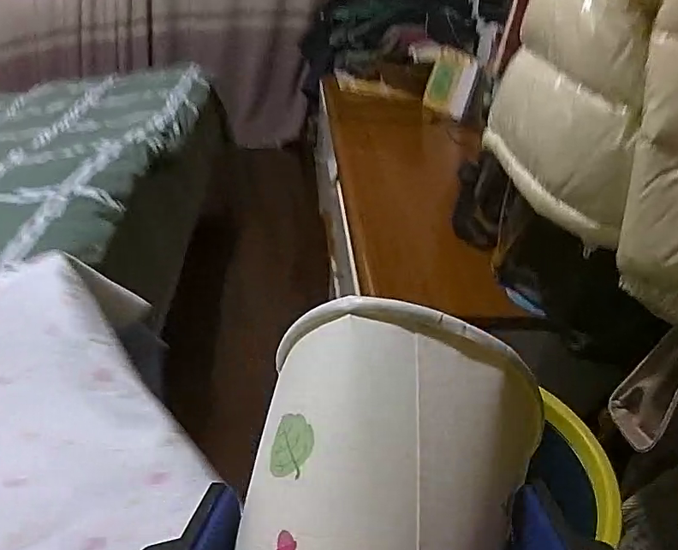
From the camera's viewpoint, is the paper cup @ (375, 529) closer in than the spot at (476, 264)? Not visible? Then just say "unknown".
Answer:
Yes.
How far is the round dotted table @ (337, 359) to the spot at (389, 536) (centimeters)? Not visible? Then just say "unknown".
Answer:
unknown
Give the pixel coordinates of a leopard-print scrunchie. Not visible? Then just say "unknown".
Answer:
unknown
